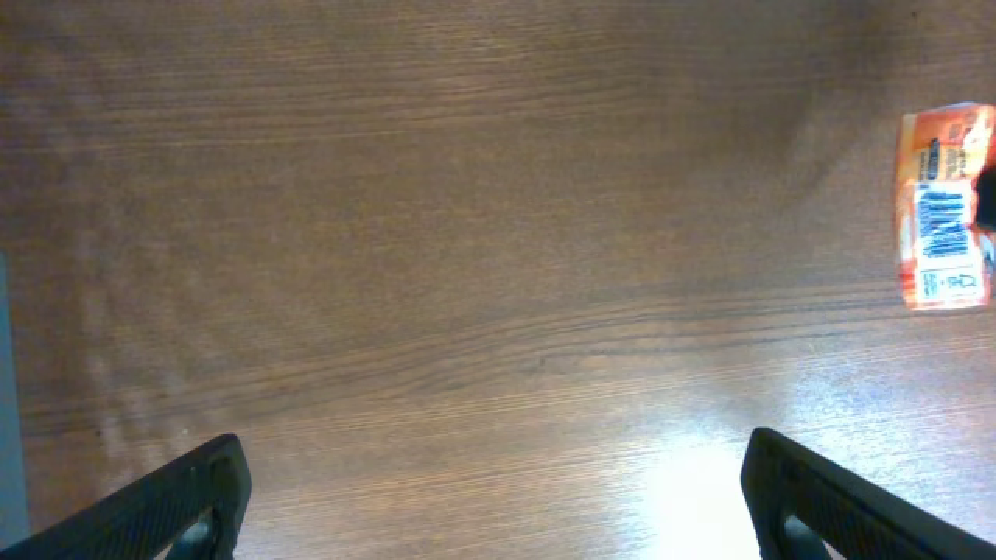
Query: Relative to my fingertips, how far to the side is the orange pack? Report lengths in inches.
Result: 7.2 inches to the right
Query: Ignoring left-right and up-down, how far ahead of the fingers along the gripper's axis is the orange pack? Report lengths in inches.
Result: 5.4 inches
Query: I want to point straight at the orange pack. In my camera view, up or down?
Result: up
